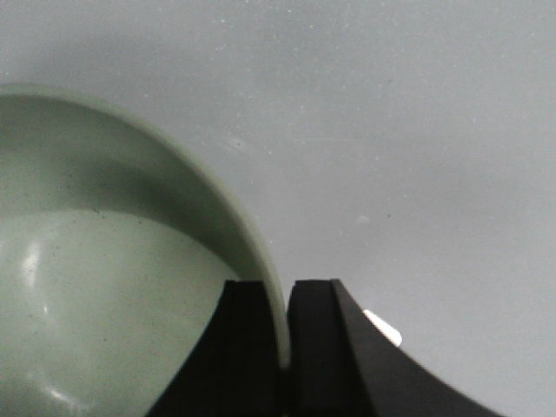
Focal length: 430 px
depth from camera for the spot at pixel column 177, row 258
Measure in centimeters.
15.3 centimeters.

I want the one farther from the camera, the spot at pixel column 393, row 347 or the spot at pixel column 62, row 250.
The spot at pixel column 62, row 250.

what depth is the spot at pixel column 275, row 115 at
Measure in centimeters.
15.8 centimeters.

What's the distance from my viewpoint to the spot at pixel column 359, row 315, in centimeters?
9.6 centimeters.

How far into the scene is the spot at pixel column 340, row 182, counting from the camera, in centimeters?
15.9 centimeters.

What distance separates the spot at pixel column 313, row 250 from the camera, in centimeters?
16.2 centimeters.

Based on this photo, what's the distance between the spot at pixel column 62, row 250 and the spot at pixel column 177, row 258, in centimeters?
4.0 centimeters.

